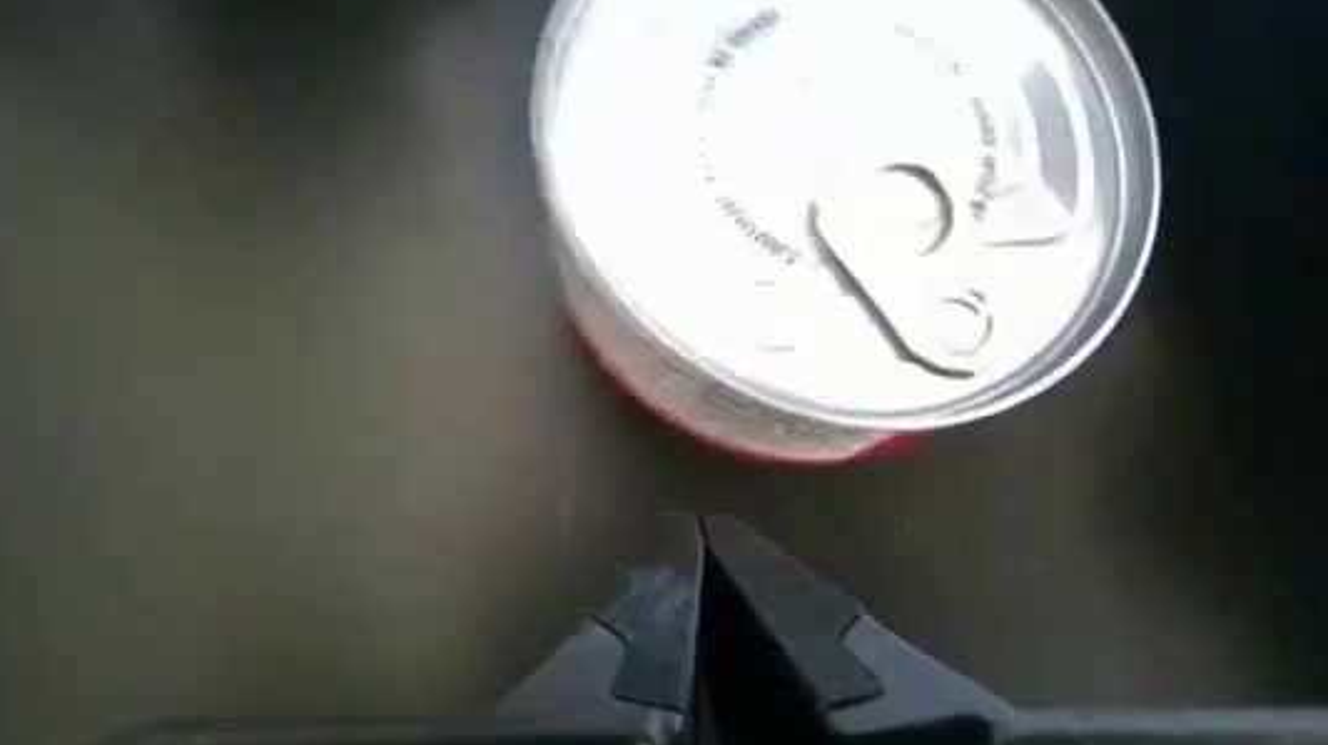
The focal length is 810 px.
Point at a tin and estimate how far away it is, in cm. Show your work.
Pixel: (845, 140)
Endpoints: (549, 210), (1157, 210)
Apparent size = 1157 − 549 = 608 px
Actual size ≈ 8.1 cm
Distance = focal length × actual size ÷ apparent size = 810 × 8.1 ÷ 608 = 10.8 cm
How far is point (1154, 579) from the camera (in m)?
0.132
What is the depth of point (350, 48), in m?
0.142
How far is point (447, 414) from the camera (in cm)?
12.8
